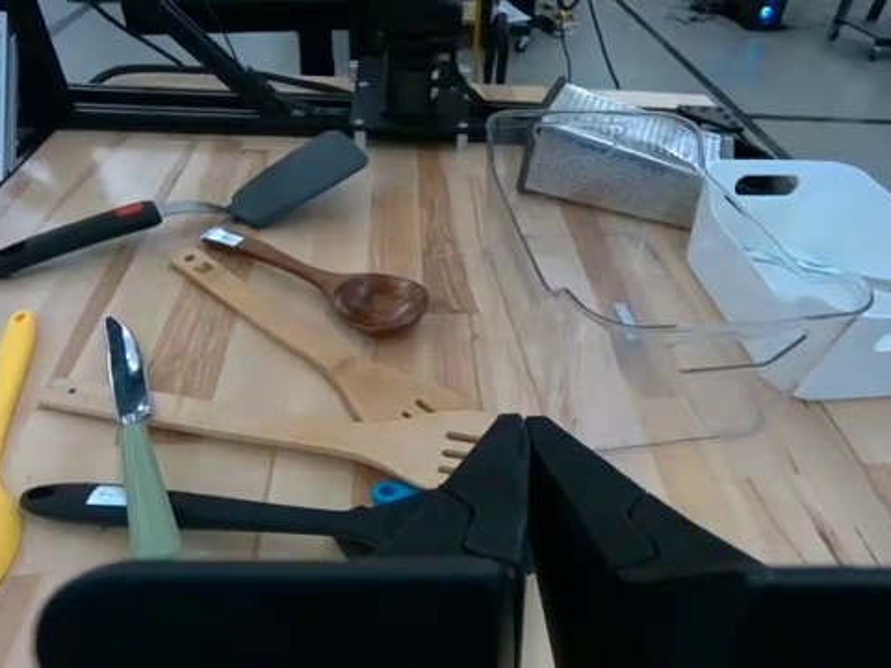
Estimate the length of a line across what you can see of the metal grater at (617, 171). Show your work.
Actual size ≈ 10.3 cm
Opposite edges: (606, 209), (636, 108)
Size in pixels = √((636 - 606)² + (209 - 108)²) = 105 px
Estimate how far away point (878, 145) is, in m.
3.001
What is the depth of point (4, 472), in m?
0.316
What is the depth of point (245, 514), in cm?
28.6
